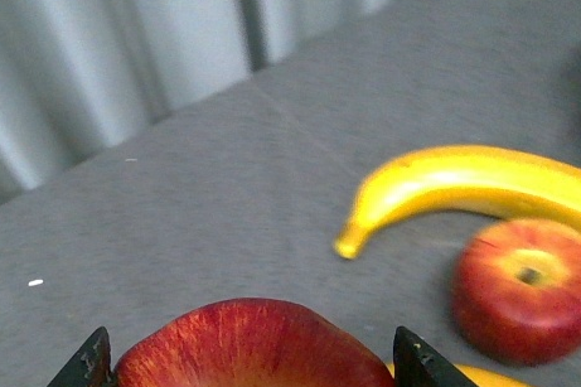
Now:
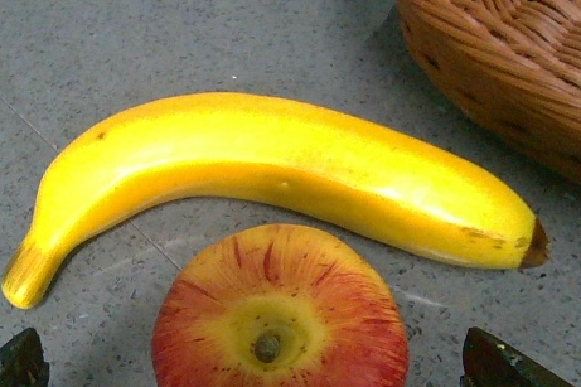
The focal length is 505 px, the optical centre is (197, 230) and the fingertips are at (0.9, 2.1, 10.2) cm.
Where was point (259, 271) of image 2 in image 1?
[527, 238]
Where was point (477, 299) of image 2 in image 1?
out of view
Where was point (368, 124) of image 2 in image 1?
out of view
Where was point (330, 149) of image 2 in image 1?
[563, 185]
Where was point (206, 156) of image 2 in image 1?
[477, 183]
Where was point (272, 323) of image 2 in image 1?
[533, 265]
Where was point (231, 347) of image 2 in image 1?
[509, 271]
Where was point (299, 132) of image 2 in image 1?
[540, 173]
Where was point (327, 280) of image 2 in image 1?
[568, 246]
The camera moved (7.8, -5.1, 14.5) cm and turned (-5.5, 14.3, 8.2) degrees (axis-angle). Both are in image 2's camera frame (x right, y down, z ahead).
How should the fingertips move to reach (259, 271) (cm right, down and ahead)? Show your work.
Match in image 1: (527, 238)
Lens distortion: small
Corrected for the turn = (527, 238) rotated by (5.5, -14.3, -8.2) degrees = (366, 158)
Parallax in y = 158 - 271 = -113 px
Pixels from centre = 158 - 230 = -72 px
Depth = (focal length * move down - pixels from centre * move ahead) / parallax = (505 * (-5.1) - (-72) * 14.5) / (-113) = (-2575.5 - (-1044)) / (-113) = -1531.5 / (-113) = 13.6 cm
Right of the camera = (x - centre x) * depth / focal length = (259 - 197) * 13.6 / 505 = 1.7 cm
Down from the camera = (y - centre y) * depth / focal length = (271 - 230) * 13.6 / 505 = 1.1 cm
Offset = (right, down, depth) - fingertips = (1.7, 1.1, 13.6) - (0.9, 2.1, 10.2) = (0.8, -1.0, 3.4) cm
Would closing now pinch that exact spot? no
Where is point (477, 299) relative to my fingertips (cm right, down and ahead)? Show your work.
Match in image 1: out of view, so can't triangulate
Depth by eye: about 18.1 cm
Right of the camera = (x - centre x) * depth / focal length = (477 - 197) * 18.1 / 505 = 10.0 cm
Down from the camera = (y - centre y) * depth / focal length = (299 - 230) * 18.1 / 505 = 2.5 cm
Offset = (right, down, depth) - fingertips = (10.0, 2.5, 18.1) - (0.9, 2.1, 10.2) = (9.1, 0.4, 7.9) cm
Would closing now pinch that exact spot? no
